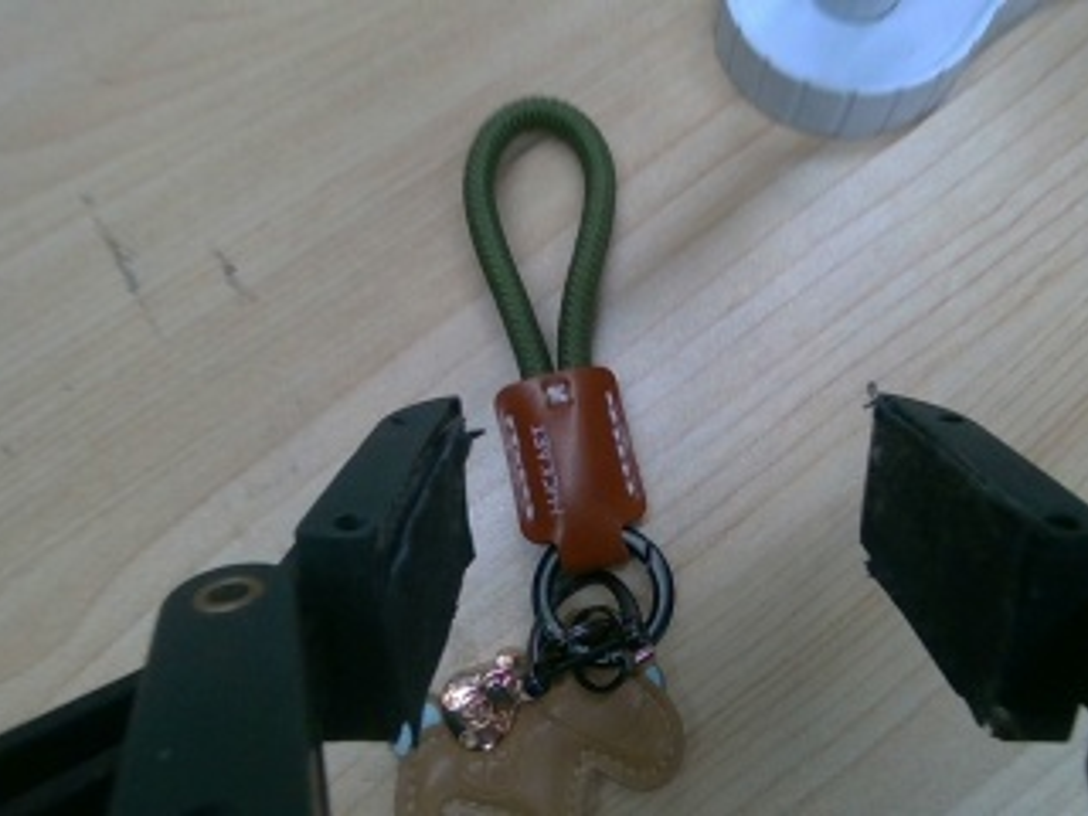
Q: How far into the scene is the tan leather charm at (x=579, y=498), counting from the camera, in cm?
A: Roughly 14.3 centimetres.
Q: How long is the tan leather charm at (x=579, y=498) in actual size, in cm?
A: I'd guess 3.9 centimetres.
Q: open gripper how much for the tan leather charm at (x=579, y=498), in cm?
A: My estimate is 2.4 centimetres.
